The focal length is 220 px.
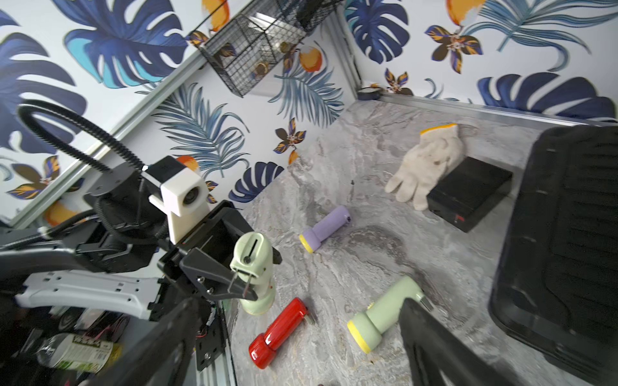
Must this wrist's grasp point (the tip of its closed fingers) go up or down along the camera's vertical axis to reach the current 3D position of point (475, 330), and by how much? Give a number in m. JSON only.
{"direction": "down", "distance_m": 0.123}

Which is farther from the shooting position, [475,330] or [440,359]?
[475,330]

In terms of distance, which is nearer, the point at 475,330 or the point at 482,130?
the point at 475,330

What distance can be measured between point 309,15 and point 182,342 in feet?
2.291

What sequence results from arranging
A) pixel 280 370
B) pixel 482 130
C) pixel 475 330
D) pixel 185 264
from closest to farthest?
pixel 185 264 < pixel 475 330 < pixel 280 370 < pixel 482 130

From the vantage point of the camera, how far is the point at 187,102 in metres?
0.609

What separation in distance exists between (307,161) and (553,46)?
54.9cm

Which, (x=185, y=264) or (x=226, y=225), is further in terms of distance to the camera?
(x=226, y=225)

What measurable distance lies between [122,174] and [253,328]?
0.372 metres

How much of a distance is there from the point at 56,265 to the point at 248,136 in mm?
529

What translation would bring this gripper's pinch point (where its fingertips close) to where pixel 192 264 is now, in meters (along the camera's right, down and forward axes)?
(-0.106, 0.018, 0.117)

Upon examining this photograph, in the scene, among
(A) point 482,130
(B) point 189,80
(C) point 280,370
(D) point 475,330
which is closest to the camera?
(D) point 475,330

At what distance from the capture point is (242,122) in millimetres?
698

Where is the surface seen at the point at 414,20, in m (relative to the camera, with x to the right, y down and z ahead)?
(0.267, -0.365, 0.501)

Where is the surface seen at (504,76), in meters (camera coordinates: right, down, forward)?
(0.413, -0.212, 0.433)

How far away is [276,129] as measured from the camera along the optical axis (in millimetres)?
756

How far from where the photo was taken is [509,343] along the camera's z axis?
263 millimetres

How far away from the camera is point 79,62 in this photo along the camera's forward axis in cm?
48.7

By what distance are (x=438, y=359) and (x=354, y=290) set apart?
0.347 metres

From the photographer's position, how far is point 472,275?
1.045 ft

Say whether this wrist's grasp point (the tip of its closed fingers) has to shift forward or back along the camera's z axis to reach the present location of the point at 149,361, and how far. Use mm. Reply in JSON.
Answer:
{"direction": "back", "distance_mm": 33}

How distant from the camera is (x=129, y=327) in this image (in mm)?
675

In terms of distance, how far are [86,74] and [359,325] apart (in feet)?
2.452

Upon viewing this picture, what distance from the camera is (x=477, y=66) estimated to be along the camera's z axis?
1.511ft

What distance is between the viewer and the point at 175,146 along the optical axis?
2.099ft

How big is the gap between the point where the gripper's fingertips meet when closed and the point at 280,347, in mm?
384

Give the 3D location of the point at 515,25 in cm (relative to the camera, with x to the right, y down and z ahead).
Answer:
(37.0, -26.0, 36.8)
